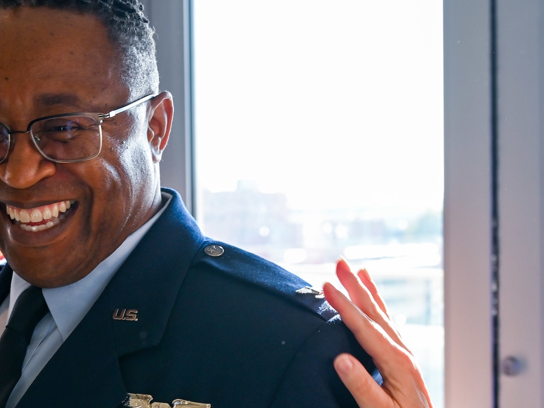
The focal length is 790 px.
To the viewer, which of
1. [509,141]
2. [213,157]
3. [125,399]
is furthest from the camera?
[213,157]

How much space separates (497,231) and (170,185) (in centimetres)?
101

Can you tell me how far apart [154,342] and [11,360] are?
0.22 meters

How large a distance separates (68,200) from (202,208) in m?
1.32

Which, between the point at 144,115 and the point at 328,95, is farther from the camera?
the point at 328,95

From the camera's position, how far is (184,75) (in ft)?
7.72

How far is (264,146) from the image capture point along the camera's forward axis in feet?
7.30

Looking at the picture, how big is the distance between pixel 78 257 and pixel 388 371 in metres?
0.44

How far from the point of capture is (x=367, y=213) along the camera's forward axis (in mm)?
2049

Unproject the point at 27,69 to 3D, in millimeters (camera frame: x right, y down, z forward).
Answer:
(-312, -171, 1016)

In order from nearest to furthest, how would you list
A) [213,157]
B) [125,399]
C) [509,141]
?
[125,399] → [509,141] → [213,157]

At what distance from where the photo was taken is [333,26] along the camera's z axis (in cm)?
209

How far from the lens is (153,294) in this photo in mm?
1053

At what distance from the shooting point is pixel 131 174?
108 centimetres

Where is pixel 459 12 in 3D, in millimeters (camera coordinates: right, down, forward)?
(431, -440, 1862)

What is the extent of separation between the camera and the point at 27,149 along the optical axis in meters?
1.02

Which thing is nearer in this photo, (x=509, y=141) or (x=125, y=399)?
(x=125, y=399)

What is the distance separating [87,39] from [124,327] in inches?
15.0

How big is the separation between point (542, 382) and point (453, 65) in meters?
0.75

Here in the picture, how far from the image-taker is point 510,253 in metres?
1.81

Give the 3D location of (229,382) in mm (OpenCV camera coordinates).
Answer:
(-52, 219, 963)

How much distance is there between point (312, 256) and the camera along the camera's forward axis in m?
2.15

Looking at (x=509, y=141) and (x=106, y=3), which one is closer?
(x=106, y=3)
